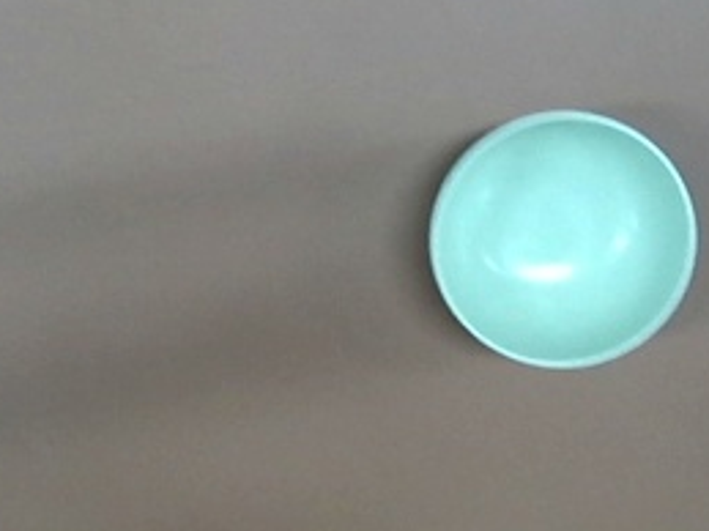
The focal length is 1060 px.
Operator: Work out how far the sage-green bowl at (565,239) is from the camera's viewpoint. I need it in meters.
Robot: About 0.59m.
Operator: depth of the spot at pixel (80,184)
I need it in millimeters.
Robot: About 602mm.
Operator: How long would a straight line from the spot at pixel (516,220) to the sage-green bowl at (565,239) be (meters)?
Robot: About 0.03m.
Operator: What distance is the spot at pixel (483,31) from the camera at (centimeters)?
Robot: About 57cm.
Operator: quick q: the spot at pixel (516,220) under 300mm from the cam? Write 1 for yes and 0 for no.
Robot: 0
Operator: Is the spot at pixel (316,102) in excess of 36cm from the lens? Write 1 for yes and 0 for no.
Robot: 1
